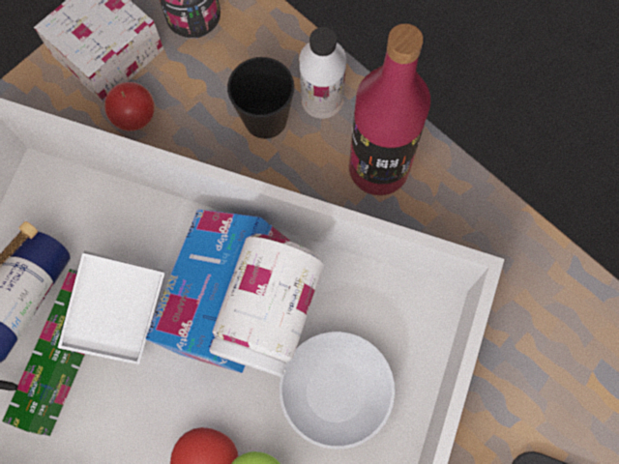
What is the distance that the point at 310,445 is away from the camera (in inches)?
33.73

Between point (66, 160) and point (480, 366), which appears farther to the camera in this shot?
point (66, 160)

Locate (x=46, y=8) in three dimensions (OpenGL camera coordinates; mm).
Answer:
(-663, 565, -1930)

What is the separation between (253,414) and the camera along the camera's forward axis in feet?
2.846

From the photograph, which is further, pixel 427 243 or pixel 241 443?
pixel 241 443

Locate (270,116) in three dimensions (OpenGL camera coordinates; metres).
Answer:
(-0.045, 0.134, -0.884)

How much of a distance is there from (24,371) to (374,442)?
39.6 centimetres

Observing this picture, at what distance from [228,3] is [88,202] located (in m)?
0.328

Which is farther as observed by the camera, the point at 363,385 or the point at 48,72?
the point at 48,72

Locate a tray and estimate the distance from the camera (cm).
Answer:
[111, 307], 84.5 cm

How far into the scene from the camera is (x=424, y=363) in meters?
0.882

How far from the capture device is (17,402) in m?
0.832

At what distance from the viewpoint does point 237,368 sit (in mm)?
824

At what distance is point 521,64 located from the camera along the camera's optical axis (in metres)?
1.871

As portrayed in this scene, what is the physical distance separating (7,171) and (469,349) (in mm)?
588

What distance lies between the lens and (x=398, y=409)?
86.7 cm

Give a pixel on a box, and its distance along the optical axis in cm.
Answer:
(46,372), 83.5 cm

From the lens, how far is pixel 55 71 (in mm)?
1000

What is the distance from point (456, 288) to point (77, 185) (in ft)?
1.579
